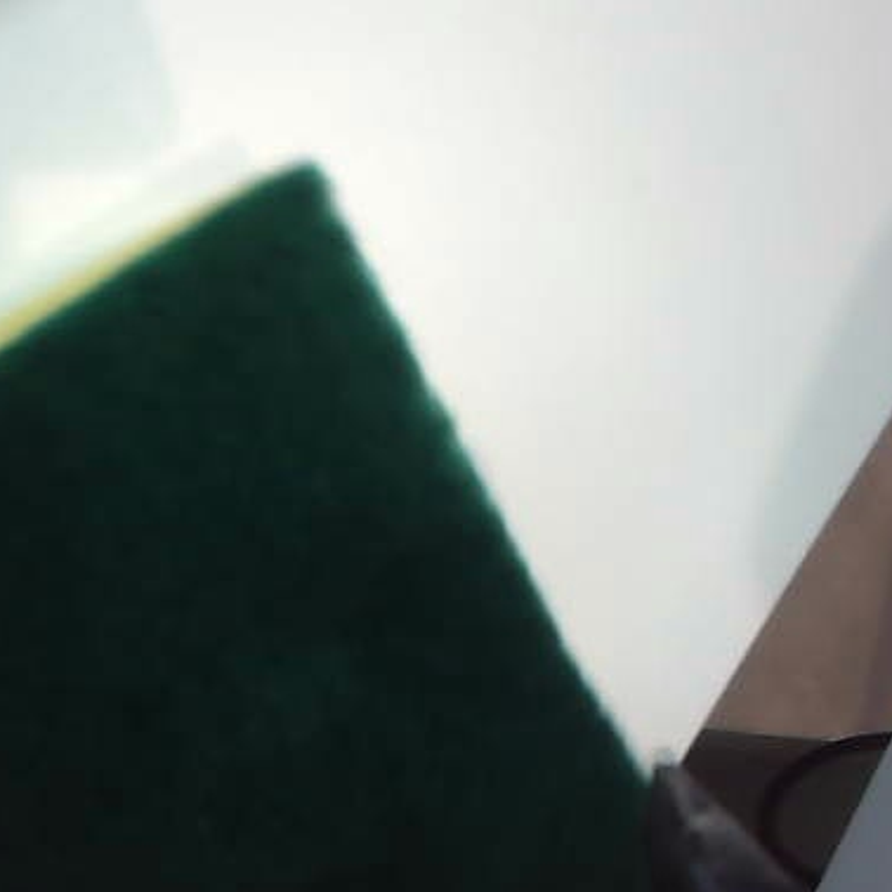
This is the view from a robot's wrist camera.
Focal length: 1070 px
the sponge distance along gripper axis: 1 in
